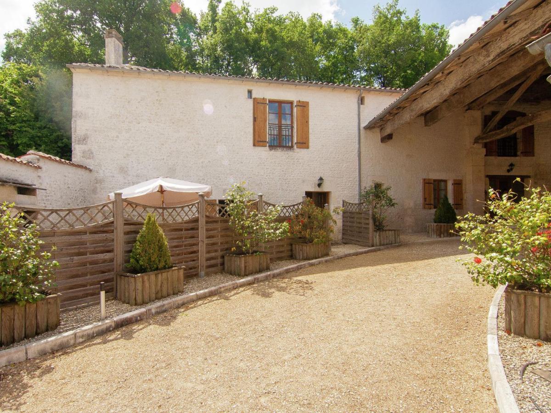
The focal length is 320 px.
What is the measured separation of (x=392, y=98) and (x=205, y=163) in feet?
23.4

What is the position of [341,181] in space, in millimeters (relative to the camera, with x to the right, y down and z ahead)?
(2318, -858, 11078)

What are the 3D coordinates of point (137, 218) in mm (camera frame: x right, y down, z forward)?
(-2191, 193, 5035)

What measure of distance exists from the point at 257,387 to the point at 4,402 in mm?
1895

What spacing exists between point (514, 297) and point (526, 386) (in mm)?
1057

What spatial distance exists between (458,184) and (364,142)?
4512 mm

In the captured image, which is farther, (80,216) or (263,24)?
(263,24)

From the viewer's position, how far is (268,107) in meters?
10.5

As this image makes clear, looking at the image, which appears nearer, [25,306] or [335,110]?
[25,306]

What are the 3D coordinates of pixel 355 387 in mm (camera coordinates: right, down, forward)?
(610, 1383, 2428)

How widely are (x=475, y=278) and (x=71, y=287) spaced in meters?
4.82

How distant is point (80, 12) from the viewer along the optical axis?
16.8m

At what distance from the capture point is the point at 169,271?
4.66m

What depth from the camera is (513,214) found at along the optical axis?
3303mm

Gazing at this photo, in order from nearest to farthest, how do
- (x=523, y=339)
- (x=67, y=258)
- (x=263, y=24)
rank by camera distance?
(x=523, y=339) → (x=67, y=258) → (x=263, y=24)

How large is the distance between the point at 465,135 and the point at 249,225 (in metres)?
10.8

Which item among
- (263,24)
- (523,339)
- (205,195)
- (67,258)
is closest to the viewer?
(523,339)

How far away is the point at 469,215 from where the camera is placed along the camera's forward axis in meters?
3.85

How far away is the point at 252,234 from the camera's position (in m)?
6.37

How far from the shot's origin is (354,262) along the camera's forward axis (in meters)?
7.31

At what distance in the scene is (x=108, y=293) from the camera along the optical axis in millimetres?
4523

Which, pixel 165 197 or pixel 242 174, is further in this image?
pixel 242 174

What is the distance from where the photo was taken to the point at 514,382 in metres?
2.33
